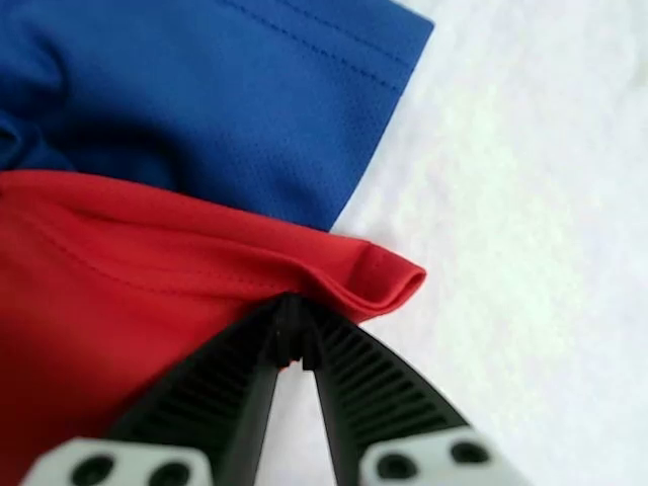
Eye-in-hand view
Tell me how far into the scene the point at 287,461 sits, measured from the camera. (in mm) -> The depth is 147 mm.
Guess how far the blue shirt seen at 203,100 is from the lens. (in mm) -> 114 mm or so.
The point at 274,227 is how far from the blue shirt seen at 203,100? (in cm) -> Roughly 3.7 cm.
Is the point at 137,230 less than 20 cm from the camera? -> Yes.
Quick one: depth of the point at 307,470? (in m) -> It's roughly 0.147 m from the lens.
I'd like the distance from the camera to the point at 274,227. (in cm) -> Somewhere near 12.5 cm.
